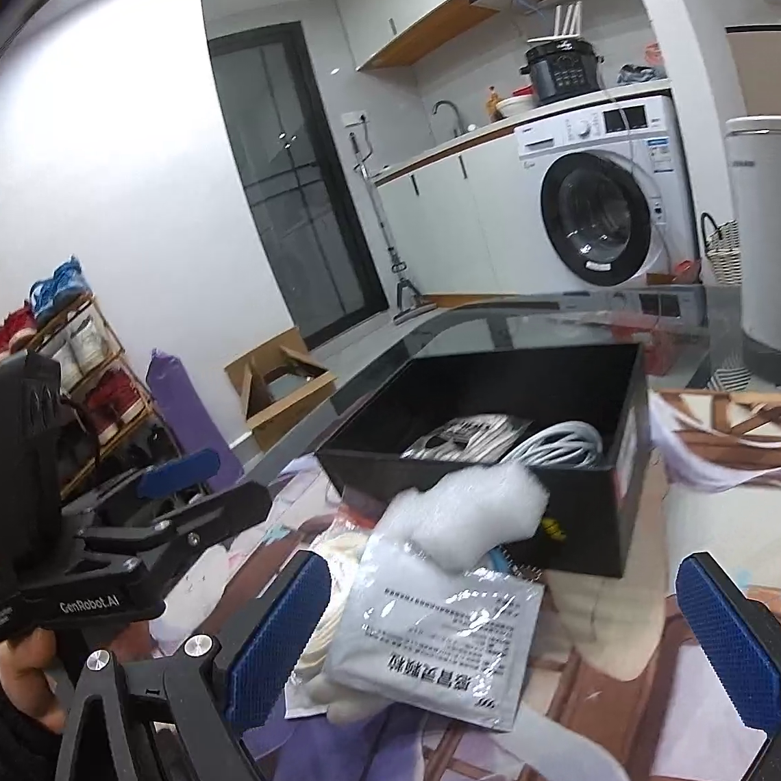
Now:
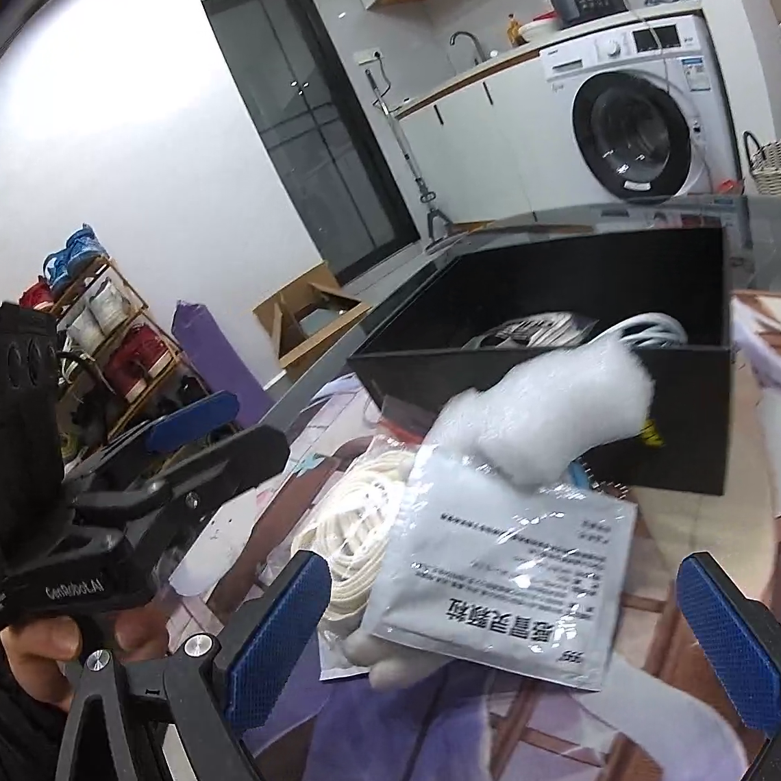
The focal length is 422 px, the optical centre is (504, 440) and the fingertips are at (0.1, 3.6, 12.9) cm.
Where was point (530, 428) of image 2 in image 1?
[452, 529]
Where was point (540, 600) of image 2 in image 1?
[461, 658]
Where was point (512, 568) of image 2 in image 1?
[440, 633]
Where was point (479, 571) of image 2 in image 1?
[414, 634]
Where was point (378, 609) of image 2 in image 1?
[335, 659]
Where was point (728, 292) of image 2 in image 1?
[639, 401]
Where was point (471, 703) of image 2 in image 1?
[409, 738]
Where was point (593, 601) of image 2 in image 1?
[504, 661]
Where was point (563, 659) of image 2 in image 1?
[479, 704]
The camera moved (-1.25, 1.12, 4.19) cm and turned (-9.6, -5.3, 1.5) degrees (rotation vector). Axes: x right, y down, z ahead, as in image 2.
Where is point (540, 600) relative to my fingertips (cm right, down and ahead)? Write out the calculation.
In image 1: (461, 658)
Lens distortion: too large to triangulate
Estimated depth: about 13.1 cm
Right of the camera: about 1.2 cm
Down from the camera: about 5.2 cm
Offset = (right, down, depth) - fingertips = (1.2, 5.2, 13.1) - (0.1, 3.6, 12.9) = (1.1, 1.6, 0.2) cm
If I closed now, would that point be between the fingertips? maybe
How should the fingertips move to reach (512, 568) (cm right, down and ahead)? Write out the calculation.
In image 1: (440, 633)
Lens distortion: too large to triangulate
Estimated depth: about 13.3 cm
Right of the camera: about 0.3 cm
Down from the camera: about 4.2 cm
Offset = (right, down, depth) - fingertips = (0.3, 4.2, 13.3) - (0.1, 3.6, 12.9) = (0.2, 0.6, 0.4) cm
If I closed now, would that point be between the fingertips? yes
